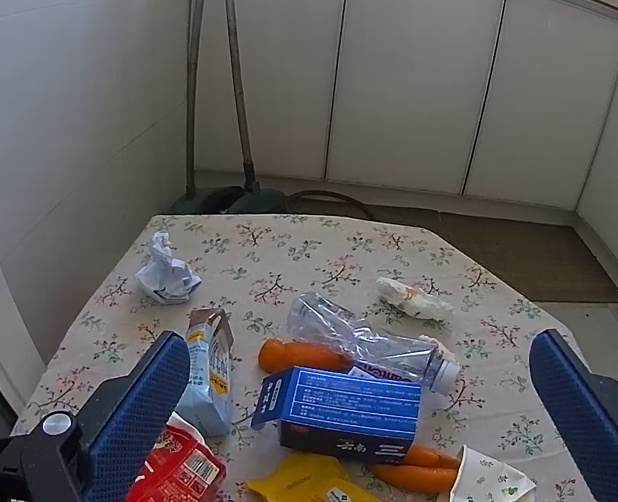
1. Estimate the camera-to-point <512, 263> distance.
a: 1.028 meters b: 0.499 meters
a: 1.028 meters
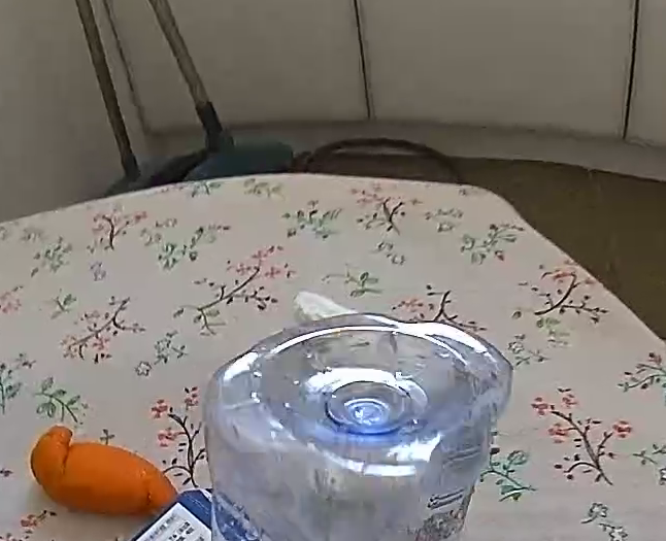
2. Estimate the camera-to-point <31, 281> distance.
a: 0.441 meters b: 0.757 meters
a: 0.441 meters
